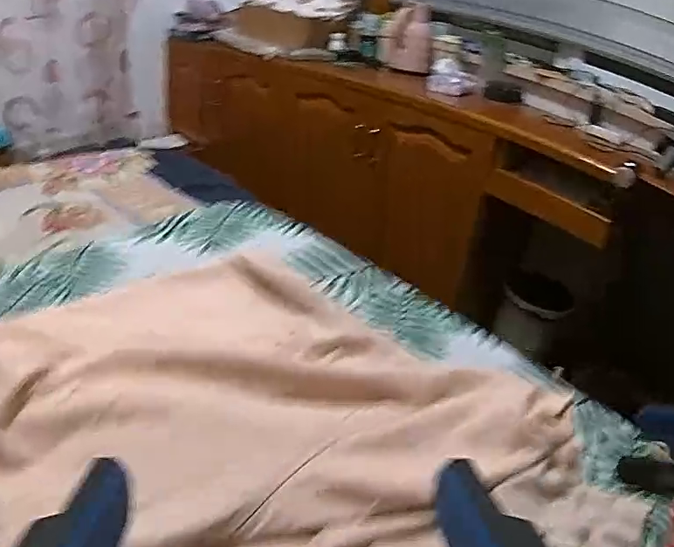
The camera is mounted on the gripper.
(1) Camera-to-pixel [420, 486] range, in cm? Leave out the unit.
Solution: 24
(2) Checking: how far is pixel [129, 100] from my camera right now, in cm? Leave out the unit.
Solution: 194
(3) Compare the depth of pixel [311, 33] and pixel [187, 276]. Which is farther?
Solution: pixel [311, 33]
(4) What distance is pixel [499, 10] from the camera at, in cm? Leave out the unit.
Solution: 154
